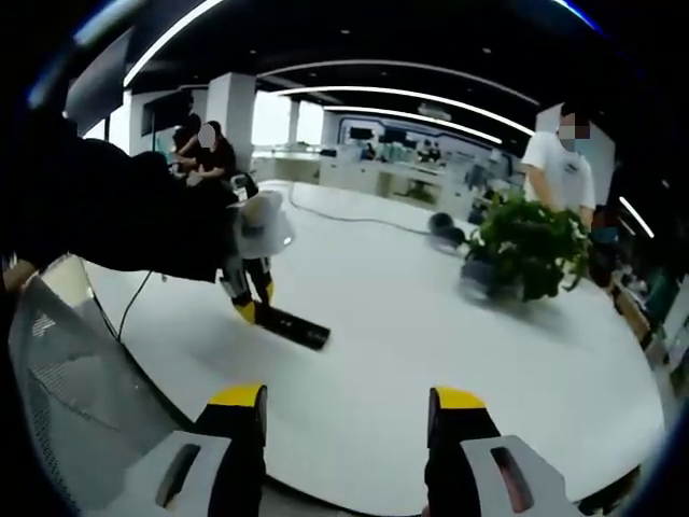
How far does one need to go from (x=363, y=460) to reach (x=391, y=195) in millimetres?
3581

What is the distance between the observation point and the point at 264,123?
140.75 inches

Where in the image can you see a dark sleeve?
[118,215]

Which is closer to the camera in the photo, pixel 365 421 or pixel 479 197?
pixel 365 421

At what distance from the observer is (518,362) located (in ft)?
1.01

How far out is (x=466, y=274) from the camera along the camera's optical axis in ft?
1.51

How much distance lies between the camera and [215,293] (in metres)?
0.38

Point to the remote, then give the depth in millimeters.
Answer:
(291, 326), 327 millimeters

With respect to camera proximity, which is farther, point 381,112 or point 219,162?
point 381,112

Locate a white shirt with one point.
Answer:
[560, 172]

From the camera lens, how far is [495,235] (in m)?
0.47

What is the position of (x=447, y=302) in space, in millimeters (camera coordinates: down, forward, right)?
(49, 441, 213)

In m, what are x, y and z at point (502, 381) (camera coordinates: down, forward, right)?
(0.166, 0.276, 0.254)

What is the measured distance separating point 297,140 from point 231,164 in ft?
11.00

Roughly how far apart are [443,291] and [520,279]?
7.92 inches

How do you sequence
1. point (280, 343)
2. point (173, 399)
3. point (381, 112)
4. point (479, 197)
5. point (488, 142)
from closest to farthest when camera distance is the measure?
point (173, 399), point (280, 343), point (479, 197), point (488, 142), point (381, 112)

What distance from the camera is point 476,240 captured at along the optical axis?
1.780 ft

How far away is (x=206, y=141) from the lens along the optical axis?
58.11 inches

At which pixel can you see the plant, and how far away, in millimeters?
(528, 248), 389 millimeters

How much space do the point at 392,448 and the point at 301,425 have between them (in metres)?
0.10

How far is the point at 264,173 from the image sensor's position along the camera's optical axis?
2.81m
